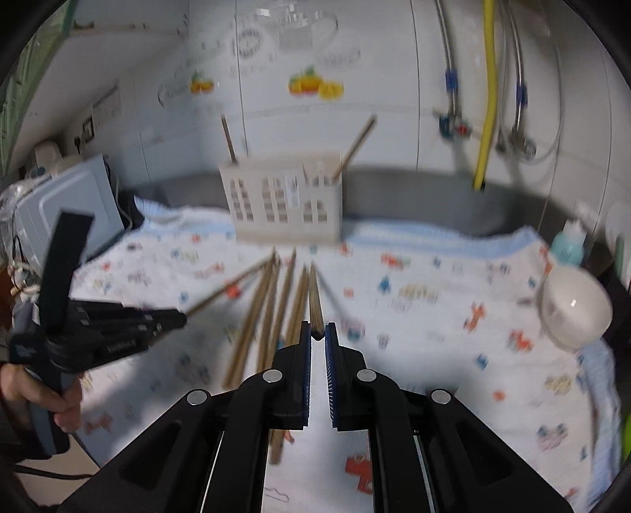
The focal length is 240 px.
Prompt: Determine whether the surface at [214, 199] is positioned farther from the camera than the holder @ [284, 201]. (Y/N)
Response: Y.

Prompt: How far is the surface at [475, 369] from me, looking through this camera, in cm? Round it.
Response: Approximately 19 cm.

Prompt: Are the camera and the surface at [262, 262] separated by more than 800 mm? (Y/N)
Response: N.

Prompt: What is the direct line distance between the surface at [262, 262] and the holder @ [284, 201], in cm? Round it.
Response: Approximately 10 cm.

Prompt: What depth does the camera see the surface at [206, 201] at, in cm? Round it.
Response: Approximately 50 cm.

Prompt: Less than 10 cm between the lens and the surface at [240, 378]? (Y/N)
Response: N.

